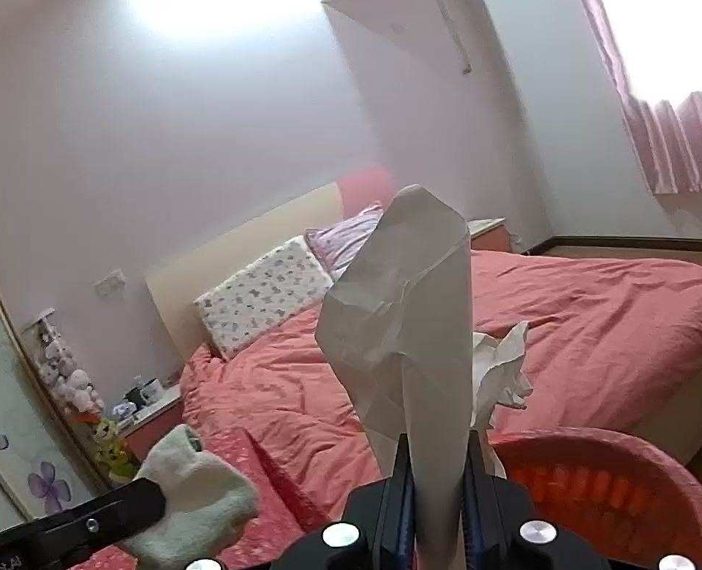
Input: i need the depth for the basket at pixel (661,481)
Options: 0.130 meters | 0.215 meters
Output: 0.215 meters
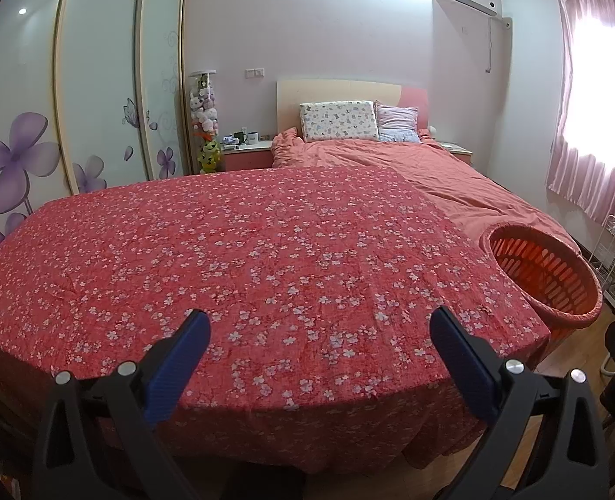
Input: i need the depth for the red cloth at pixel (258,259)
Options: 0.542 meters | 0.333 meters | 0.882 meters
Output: 0.333 meters
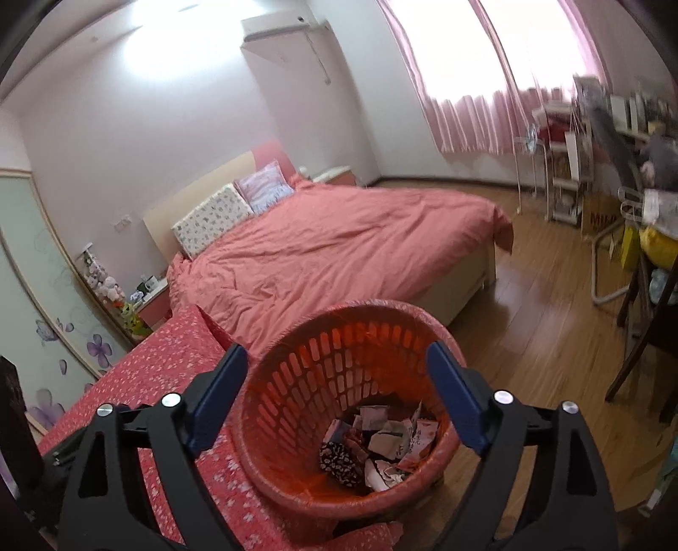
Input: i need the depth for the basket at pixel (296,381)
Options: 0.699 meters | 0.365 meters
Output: 0.365 meters
